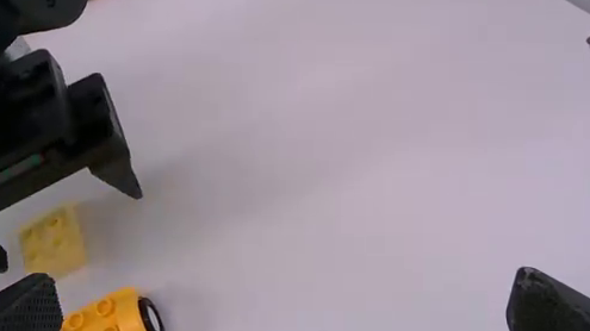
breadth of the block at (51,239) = 4 cm.
